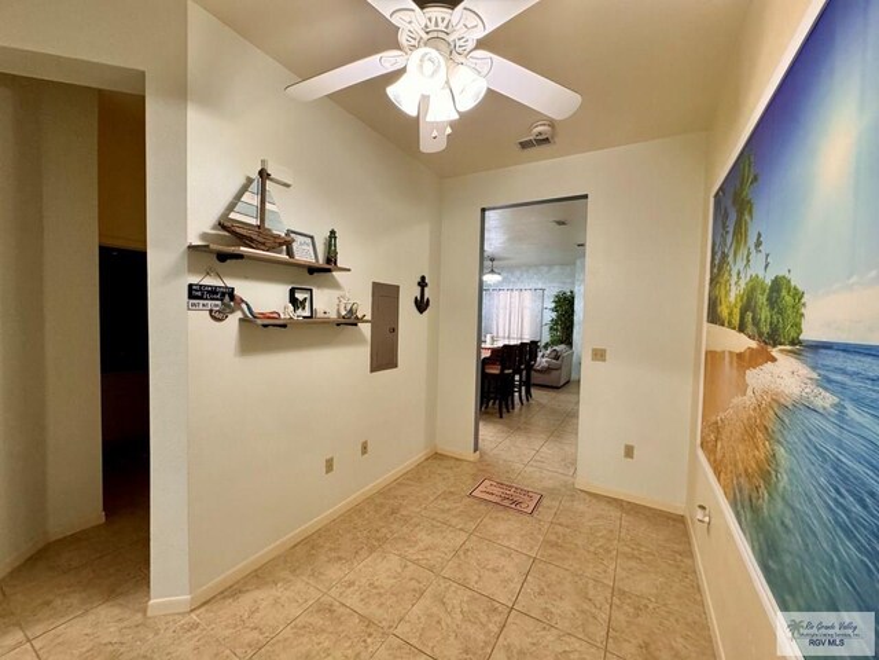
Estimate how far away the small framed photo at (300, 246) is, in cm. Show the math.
Opposite edges: (303, 232), (303, 261)
True size ≈ 16.5 cm
Size in the image = 261 - 232 = 29 px
Focal length ≈ 350 px
Depth = focal length * true size / size in the image = 350 * 16.5 / 29 = 199.1 cm
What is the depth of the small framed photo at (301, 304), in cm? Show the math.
Opposite edges: (301, 286), (302, 318)
True size ≈ 18.4 cm
Size in the image = sqrt((302 - 301)^2 + (318 - 286)^2) = 32 px
Depth = focal length * true size / size in the image = 350 * 18.4 / 32 = 201.2 cm
